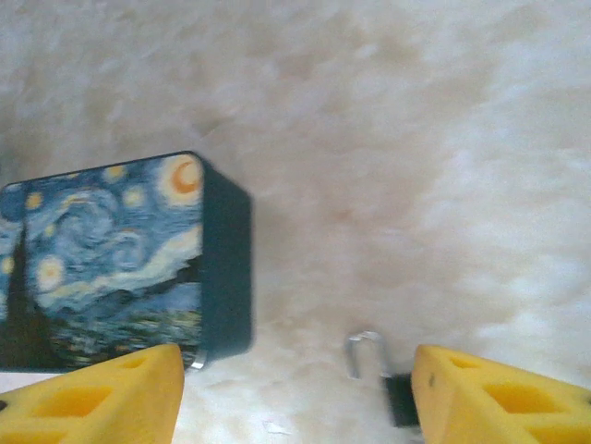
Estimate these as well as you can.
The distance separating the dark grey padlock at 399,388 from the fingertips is 0.157 m.
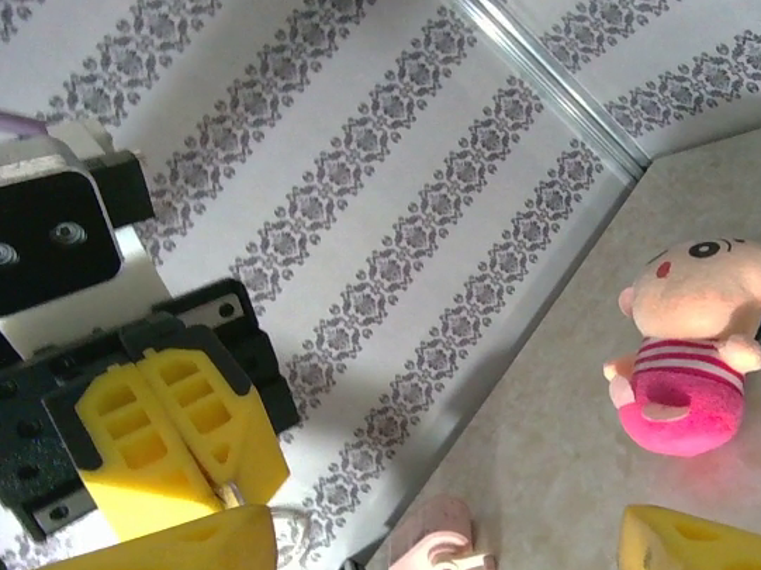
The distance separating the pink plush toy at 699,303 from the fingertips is 0.364 m.
